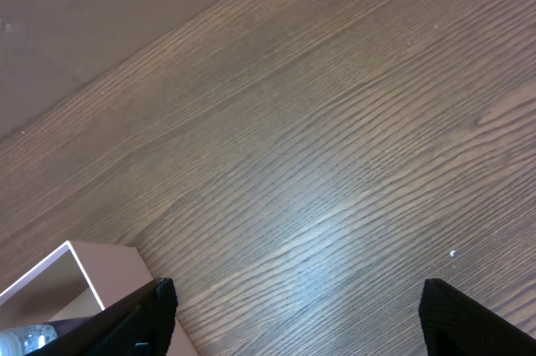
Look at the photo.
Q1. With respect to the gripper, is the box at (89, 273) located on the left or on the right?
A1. left

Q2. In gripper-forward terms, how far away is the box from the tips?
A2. 16.7 cm

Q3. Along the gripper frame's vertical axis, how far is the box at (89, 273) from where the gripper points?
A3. down by 13.8 cm

